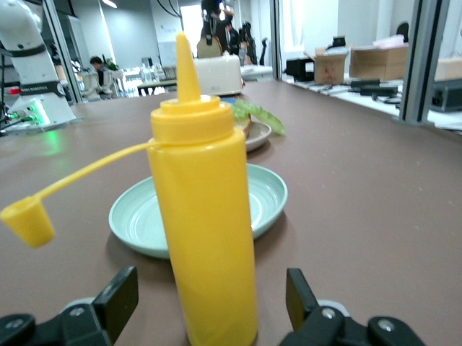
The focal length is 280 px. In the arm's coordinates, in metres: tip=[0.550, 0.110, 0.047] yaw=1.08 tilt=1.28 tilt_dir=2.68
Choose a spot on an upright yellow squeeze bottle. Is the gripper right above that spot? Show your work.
Upright yellow squeeze bottle: pixel (202, 217)
Spot straight below the gripper: (214, 275)
Error right in the picture ≈ 0.003 m
Error up in the picture ≈ -0.019 m, after correcting for the viewing angle (in raw pixels, the point is above the landing spot)
Picture right, in the arm's axes = (cos(yaw), sin(yaw)) = (cos(1.08), sin(1.08)) = (0.471, 0.882)
Picture up, in the arm's axes = (-sin(yaw), cos(yaw)) = (-0.882, 0.471)
Move = error right × picture right + error up × picture up = 0.003 × (0.471, 0.882) + (-0.019) × (-0.882, 0.471) = (0.018, -0.006) m
Goal = tip + move = (0.550, 0.110) + (0.018, -0.006) = (0.568, 0.104) m
Distance to move = √(0.018² + (-0.006)²) = 0.019 m
Lined up (within 0.02 m)? 0.019 < 0.02, so yes
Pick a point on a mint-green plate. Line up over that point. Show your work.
Mint-green plate: pixel (267, 195)
Spot straight below the gripper: (214, 275)
Error right in the picture ≈ 0.050 m
Error up in the picture ≈ 0.168 m
Picture right, in the arm's axes = (cos(yaw), sin(yaw)) = (cos(1.08), sin(1.08)) = (0.471, 0.882)
Picture up, in the arm's axes = (-sin(yaw), cos(yaw)) = (-0.882, 0.471)
Move = error right × picture right + error up × picture up = 0.050 × (0.471, 0.882) + 0.168 × (-0.882, 0.471) = (-0.125, 0.123) m
Goal = tip + move = (0.550, 0.110) + (-0.125, 0.123) = (0.425, 0.233) m
Distance to move = √((-0.125)² + 0.123²) = 0.175 m
Lined up to begin with (within 0.02 m)? 0.175 ≥ 0.02, so no
